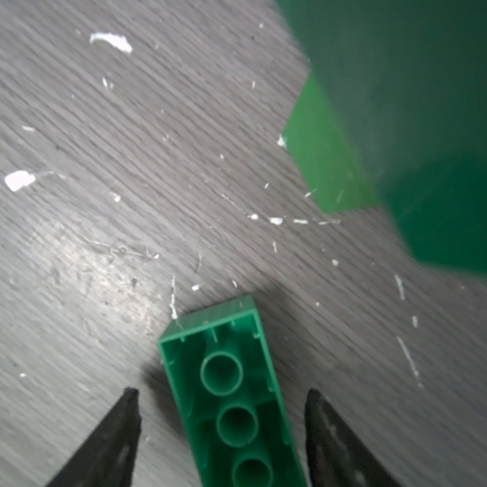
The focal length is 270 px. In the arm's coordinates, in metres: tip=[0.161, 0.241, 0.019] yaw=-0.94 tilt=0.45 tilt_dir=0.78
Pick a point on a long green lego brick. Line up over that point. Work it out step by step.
Long green lego brick: at (220, 371)
Spot straight below the gripper: (229, 401)
Error right in the picture ≈ -0.003 m
Error up in the picture ≈ 0.013 m
Picture right, in the arm's axes = (cos(yaw), sin(yaw)) = (cos(-0.94), sin(-0.94)) = (0.590, -0.808)
Picture up, in the arm's axes = (-sin(yaw), cos(yaw)) = (0.808, 0.590)
Move = error right × picture right + error up × picture up = -0.003 × (0.590, -0.808) + 0.013 × (0.808, 0.590) = (0.009, 0.010) m
Target = tip + move = (0.161, 0.241) + (0.009, 0.010) = (0.170, 0.251) m
Distance to move = √(0.009² + 0.010²) = 0.013 m
Lined up before the move (within 0.02 m)? 0.013 < 0.02, so yes
